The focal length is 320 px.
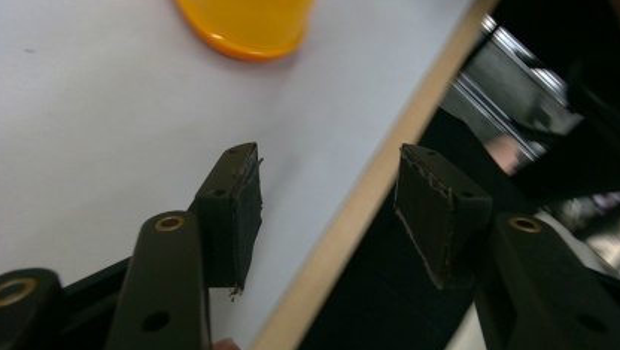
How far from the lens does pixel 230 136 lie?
0.507 feet

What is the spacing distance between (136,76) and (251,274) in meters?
0.103

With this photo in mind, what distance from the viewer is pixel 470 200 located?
74 mm

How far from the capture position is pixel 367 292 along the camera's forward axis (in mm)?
211

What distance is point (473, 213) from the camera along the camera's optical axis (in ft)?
0.245

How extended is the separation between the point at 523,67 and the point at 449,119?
1.293 meters

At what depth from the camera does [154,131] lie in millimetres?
142

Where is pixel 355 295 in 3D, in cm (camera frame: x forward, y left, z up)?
(20.7, -2.9, -7.7)

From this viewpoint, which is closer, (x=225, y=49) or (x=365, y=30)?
(x=225, y=49)

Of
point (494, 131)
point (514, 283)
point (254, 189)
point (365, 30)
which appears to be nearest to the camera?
point (514, 283)

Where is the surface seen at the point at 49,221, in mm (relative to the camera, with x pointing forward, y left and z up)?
(120, 97, -17)

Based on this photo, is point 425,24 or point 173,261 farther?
point 425,24

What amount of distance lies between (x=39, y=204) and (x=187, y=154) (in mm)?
56

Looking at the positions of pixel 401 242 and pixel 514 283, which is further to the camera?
pixel 401 242

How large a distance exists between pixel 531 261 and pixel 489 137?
49.45 inches

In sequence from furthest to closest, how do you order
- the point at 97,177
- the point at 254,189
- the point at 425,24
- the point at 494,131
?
the point at 494,131 > the point at 425,24 > the point at 97,177 > the point at 254,189

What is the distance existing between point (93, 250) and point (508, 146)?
49.62 inches

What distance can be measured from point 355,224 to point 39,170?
0.458ft

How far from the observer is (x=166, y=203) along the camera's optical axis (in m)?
0.136

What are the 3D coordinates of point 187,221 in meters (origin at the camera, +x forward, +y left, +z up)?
(0.072, 0.028, -0.010)

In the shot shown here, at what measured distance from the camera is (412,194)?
0.096 m

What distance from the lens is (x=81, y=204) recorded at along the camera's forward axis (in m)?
0.125

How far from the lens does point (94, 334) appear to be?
0.062m
